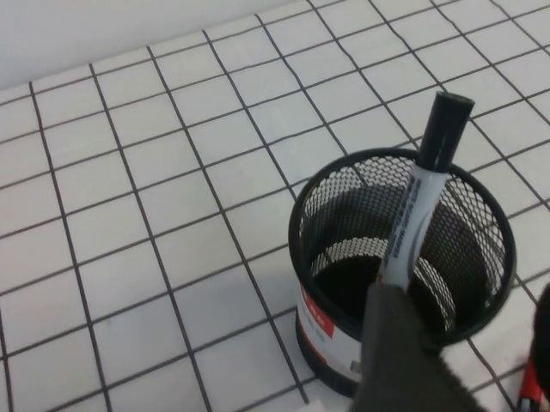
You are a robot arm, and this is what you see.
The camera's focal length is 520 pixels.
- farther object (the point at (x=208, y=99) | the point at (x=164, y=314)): The point at (x=208, y=99).
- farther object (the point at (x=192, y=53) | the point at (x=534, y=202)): The point at (x=192, y=53).
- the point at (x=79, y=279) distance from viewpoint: 327 mm.
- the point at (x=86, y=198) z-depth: 362 mm.
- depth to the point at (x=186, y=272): 325 mm.
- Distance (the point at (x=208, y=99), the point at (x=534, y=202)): 245 mm.
